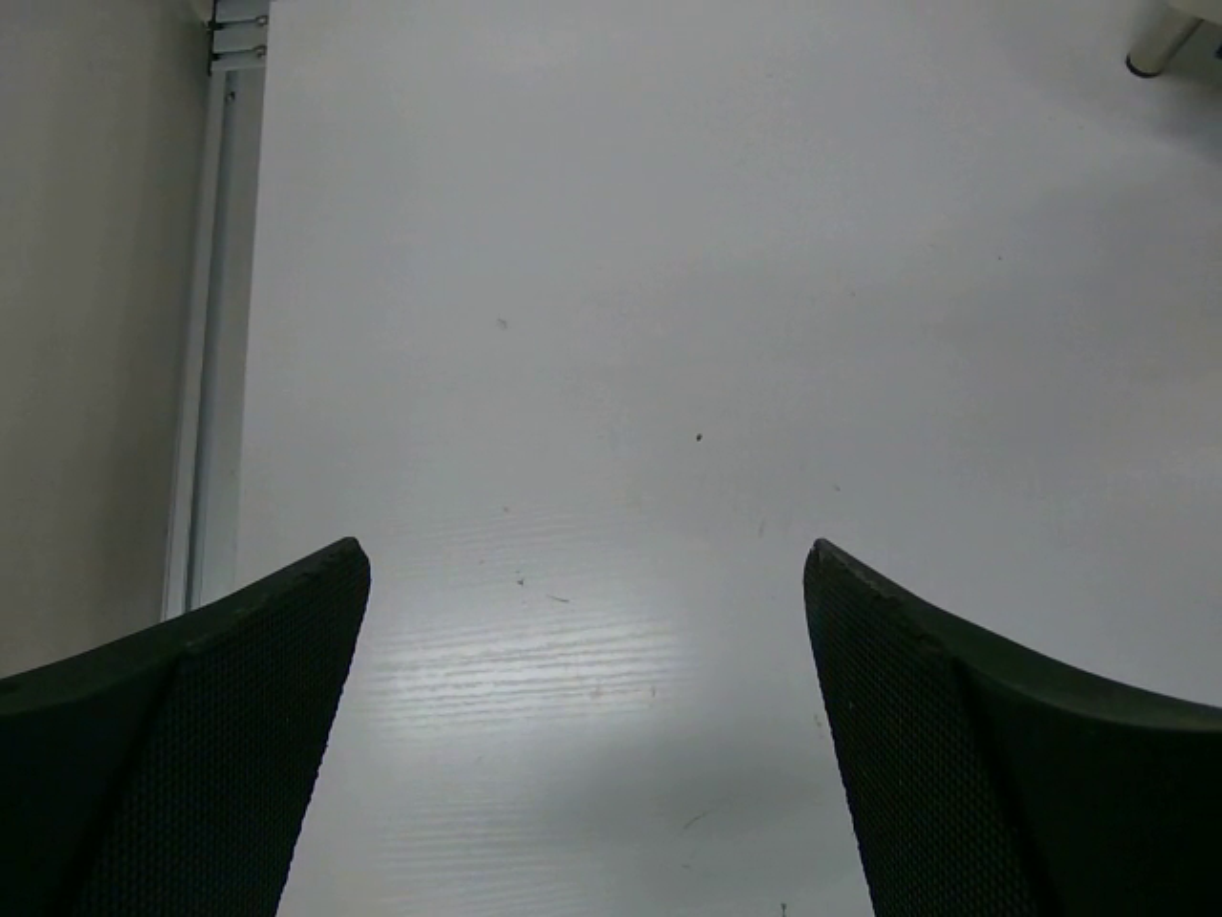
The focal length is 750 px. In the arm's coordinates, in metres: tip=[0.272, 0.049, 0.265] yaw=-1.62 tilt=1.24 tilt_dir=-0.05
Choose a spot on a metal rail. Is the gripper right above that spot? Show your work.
Metal rail: pixel (207, 383)
Spot straight below the gripper: (604, 672)
Offset right in the image ~ -0.249 m
Offset up in the image ~ 0.171 m
Image right, in the arm's axes = (cos(yaw), sin(yaw)) = (cos(-1.62), sin(-1.62)) = (-0.049, -0.999)
Image up, in the arm's axes = (-sin(yaw), cos(yaw)) = (0.999, -0.049)
Move = offset right * image right + offset up * image up = -0.249 * (-0.049, -0.999) + 0.171 * (0.999, -0.049) = (0.183, 0.240) m
Goal = tip + move = (0.272, 0.049) + (0.183, 0.240) = (0.455, 0.289) m
Distance to move = sqrt(0.183**2 + 0.240**2) = 0.302 m
Lined up (within 0.02 m)? 0.302 >= 0.02, so no
